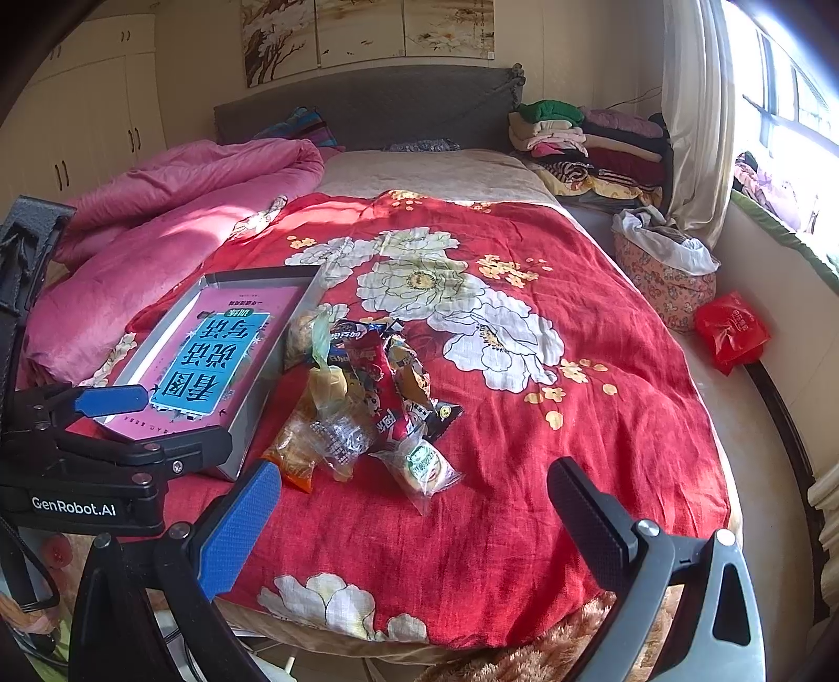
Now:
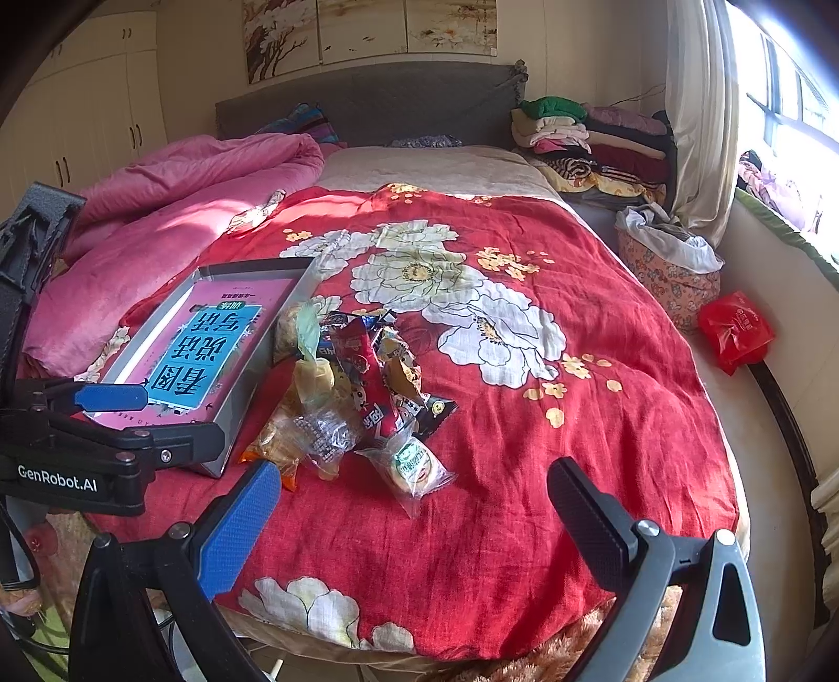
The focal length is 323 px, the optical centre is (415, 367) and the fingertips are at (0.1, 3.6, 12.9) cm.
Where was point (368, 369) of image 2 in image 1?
[382, 377]
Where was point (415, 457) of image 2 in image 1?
[426, 459]
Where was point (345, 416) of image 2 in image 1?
[358, 421]
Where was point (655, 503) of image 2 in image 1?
[649, 499]
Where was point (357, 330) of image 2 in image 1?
[373, 341]
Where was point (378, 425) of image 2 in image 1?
[390, 429]
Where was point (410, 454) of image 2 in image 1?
[421, 455]
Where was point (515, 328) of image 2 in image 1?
[516, 335]
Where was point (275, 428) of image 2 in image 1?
[291, 433]
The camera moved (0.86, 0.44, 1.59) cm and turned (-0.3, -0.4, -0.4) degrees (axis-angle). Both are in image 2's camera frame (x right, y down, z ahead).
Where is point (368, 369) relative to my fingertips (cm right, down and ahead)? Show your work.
In image 1: (382, 377)
Lens distortion: small
Without the rotation = (382, 377) rotated by (0.3, 0.4, 0.4) degrees = (384, 375)
Parallax in x = 384 - 368 = 16 px
Pixels from centre = 384 - 415 = -31 px
Depth = (focal length × move right - pixels from centre × move ahead) / parallax = (323 × 0.86 - (-31) × 1.59) / 16 = (277.78 - (-49.29)) / 16 = 327.07 / 16 = 20.4 cm
Right of the camera = (x - centre x) × depth / focal length = (368 - 415) × 20.4 / 323 = -3.0 cm
Down from the camera = (y - centre y) × depth / focal length = (369 - 367) × 20.4 / 323 = 0.1 cm
From the fingertips = (right, down, depth) - fingertips = (-3.0, 0.1, 20.4) - (0.1, 3.6, 12.9) = (-3.1, -3.5, 7.5) cm
Is that point where the fingertips would close? no
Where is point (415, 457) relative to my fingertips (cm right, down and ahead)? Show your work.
In image 1: (426, 459)
Lens distortion: small
Without the rotation = (426, 459) rotated by (0.3, 0.4, 0.4) degrees = (428, 457)
Parallax in x = 428 - 415 = 13 px
Pixels from centre = 428 - 415 = 13 px
Depth = (focal length × move right - pixels from centre × move ahead) / parallax = (323 × 0.86 - 13 × 1.59) / 13 = (277.78 - 20.67) / 13 = 257.11 / 13 = 19.8 cm
Right of the camera ≈ 0.0 cm
Down from the camera ≈ 5.7 cm
From the fingertips = (right, down, depth) - fingertips = (0.0, 5.7, 19.8) - (0.1, 3.6, 12.9) = (-0.1, 2.1, 6.9) cm
Is that point where the fingertips would close? no
